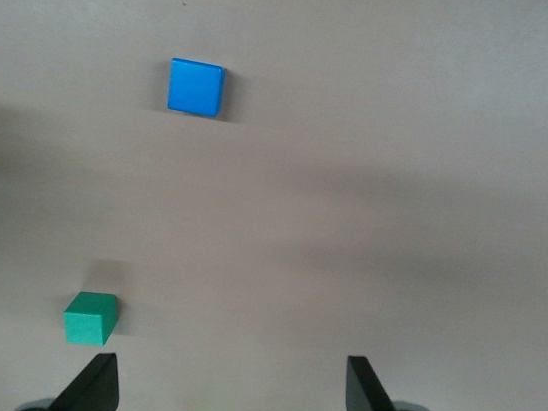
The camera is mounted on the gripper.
If the arm carries something sideways from the green cube at 91,313 to the blue block at 195,91, which direction does it move across the picture, right or left?
a) left
b) right
Answer: b
Treated as a south-up map, would the green cube at 91,313 lie to the south of the blue block at 195,91?
a) no
b) yes
Answer: a
Once the picture is given a quarter turn to the left, is the blue block at 195,91 positioned higher or lower than the green cube at 91,313?
a) higher
b) lower
Answer: a
